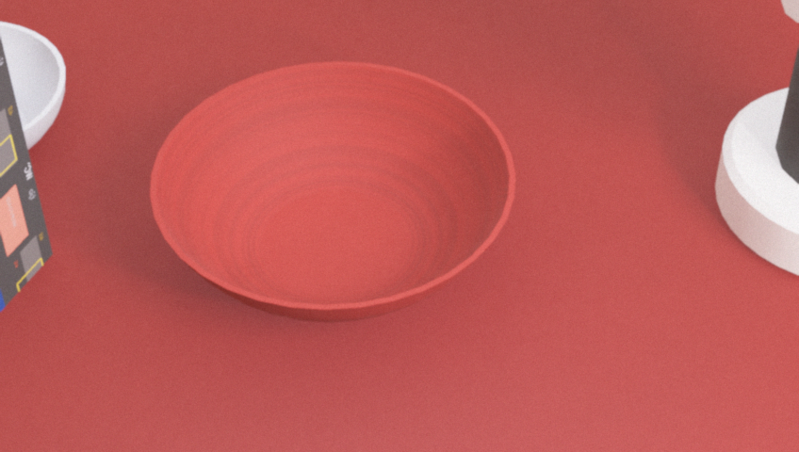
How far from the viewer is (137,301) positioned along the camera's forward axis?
759 millimetres

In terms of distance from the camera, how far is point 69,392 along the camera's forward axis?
71.6cm

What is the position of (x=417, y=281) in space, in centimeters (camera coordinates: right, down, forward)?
(0.9, 2.8, 75.7)

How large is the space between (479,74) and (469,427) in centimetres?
26.6

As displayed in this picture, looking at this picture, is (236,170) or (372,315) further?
(236,170)

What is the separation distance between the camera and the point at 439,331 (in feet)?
2.438

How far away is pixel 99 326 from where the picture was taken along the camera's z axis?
74.7cm

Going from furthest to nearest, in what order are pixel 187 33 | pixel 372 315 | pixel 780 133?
pixel 187 33, pixel 780 133, pixel 372 315

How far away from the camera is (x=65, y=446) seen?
0.693 metres

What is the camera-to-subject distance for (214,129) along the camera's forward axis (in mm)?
794

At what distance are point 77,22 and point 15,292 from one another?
0.234m

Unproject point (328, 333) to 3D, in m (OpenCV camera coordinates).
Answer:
(-0.036, 0.054, 0.743)

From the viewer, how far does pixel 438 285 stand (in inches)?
27.55

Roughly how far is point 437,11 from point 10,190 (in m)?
0.321

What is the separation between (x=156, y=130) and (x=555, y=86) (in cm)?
23.6

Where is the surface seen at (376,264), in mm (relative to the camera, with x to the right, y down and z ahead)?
(-12, 20, 771)

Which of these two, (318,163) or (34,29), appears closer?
(318,163)

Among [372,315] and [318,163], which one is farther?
[318,163]

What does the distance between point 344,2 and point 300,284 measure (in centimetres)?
25.1

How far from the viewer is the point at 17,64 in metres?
0.868

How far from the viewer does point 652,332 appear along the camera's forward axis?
74.2cm

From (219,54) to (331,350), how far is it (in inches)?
9.85

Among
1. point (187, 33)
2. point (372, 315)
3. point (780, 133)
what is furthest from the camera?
point (187, 33)
